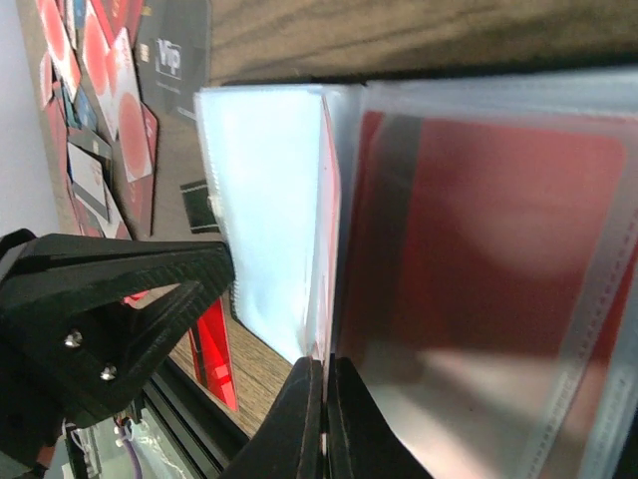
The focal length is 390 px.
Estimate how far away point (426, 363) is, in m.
0.096
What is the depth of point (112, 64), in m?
0.254
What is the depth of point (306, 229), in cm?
12.0
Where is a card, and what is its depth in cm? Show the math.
Position in the image: (123, 80)
Edges: (114, 40), (139, 178)
Span in the image = sqrt((139 - 114)^2 + (178 - 40)^2) = 140 px
Real span ≈ 8.7 cm
Depth = focal length * real span / span in the image = 390 * 8.7 / 140 = 24.2 cm
